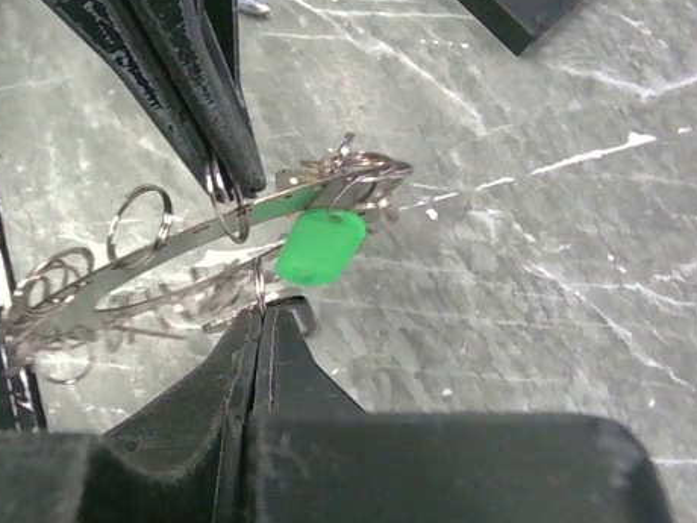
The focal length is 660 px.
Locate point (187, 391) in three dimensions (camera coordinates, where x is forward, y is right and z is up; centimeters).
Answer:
(9.4, -2.4, -1.9)

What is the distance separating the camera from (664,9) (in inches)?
19.85

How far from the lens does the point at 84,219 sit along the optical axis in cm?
37.9

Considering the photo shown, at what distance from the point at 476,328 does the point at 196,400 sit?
0.338 m

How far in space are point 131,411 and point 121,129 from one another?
17.1 centimetres

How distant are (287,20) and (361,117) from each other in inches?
3.35

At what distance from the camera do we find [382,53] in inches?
17.59

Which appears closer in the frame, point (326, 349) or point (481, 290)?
point (326, 349)

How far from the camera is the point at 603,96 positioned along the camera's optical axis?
47.4 centimetres

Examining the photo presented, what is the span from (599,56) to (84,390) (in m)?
0.412

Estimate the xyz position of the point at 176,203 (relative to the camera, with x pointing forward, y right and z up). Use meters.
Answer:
(0.394, -0.106, 0.035)

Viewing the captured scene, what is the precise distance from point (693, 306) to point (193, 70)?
41.0cm

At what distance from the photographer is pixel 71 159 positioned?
0.386m

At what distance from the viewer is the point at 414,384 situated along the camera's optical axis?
0.396 meters

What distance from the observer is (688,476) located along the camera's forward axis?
0.417 meters

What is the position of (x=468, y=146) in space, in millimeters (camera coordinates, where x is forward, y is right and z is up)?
(442, 79, 77)

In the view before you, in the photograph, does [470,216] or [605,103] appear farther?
[605,103]

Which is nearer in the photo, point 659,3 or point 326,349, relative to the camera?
point 326,349

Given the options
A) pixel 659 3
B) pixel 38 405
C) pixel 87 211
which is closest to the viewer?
pixel 38 405

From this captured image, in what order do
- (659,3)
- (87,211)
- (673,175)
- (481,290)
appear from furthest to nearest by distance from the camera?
1. (659,3)
2. (673,175)
3. (481,290)
4. (87,211)

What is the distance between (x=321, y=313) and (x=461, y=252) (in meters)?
0.098

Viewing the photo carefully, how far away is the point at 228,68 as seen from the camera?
15.5 cm

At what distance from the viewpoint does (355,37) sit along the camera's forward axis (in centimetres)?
44.6
